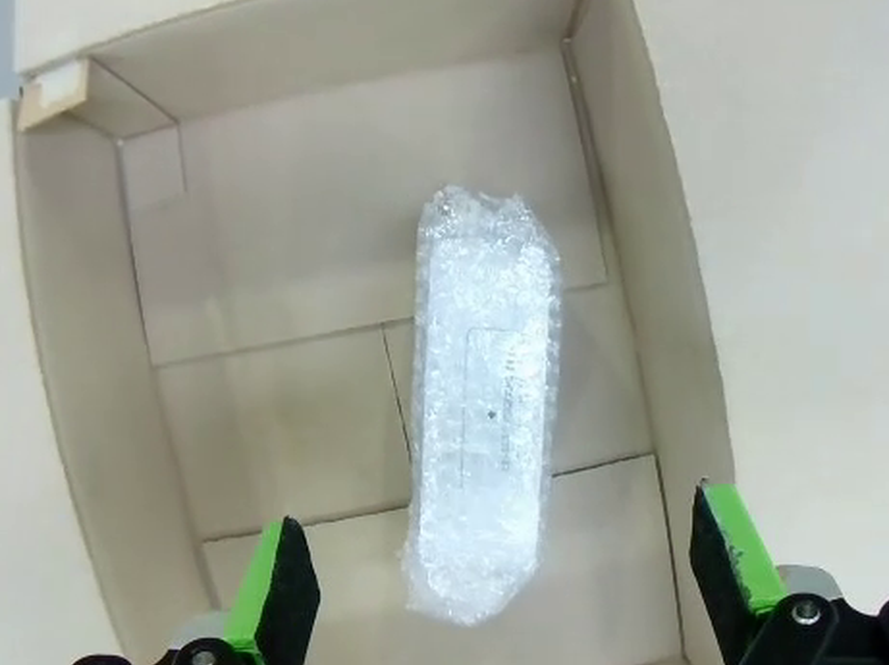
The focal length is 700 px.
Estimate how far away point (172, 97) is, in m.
0.304
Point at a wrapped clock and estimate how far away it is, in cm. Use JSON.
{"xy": [486, 403], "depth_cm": 26.6}
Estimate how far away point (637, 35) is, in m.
0.243
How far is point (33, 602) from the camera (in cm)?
23.4
